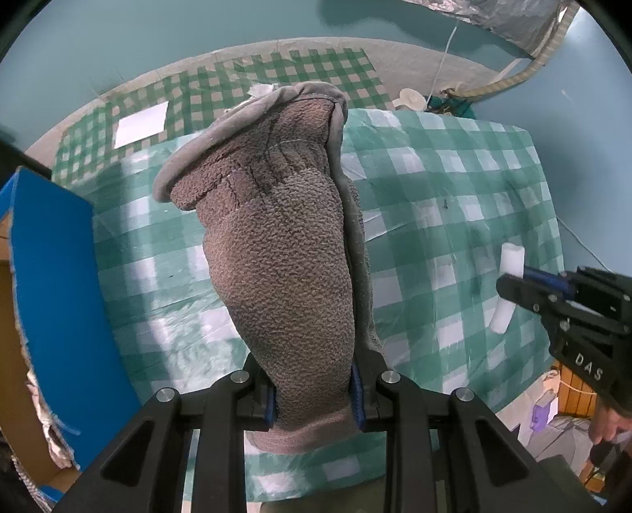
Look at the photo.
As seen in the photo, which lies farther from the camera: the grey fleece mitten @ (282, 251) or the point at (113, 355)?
That would be the point at (113, 355).
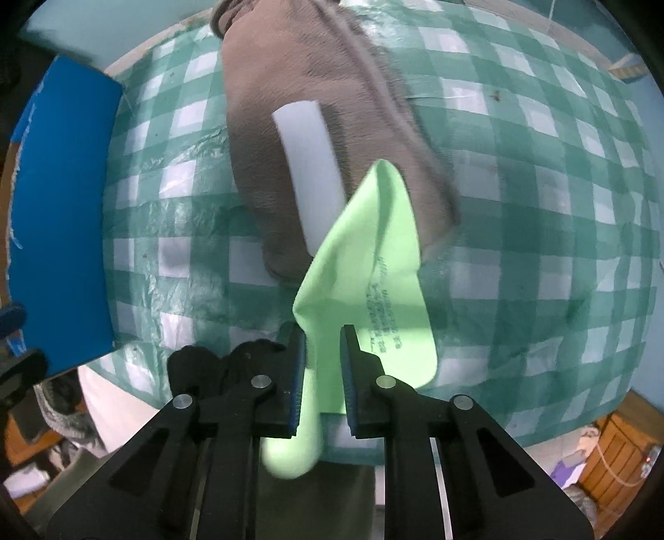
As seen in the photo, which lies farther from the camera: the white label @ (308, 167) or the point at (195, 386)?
That would be the point at (195, 386).
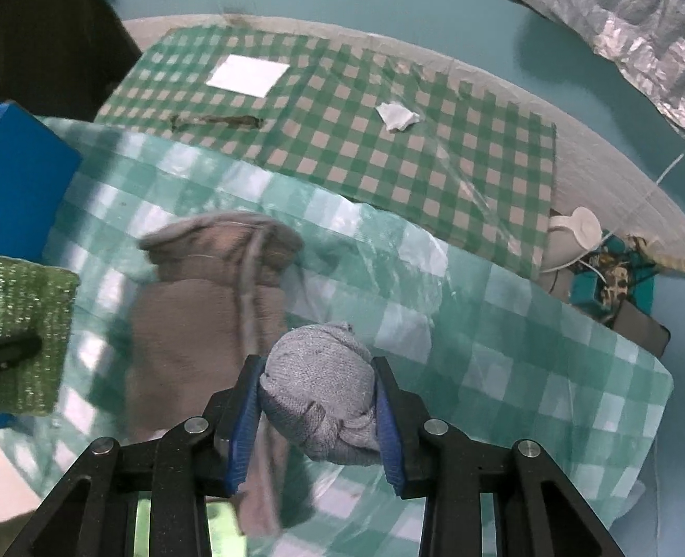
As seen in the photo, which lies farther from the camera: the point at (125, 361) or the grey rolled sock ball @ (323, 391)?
That would be the point at (125, 361).
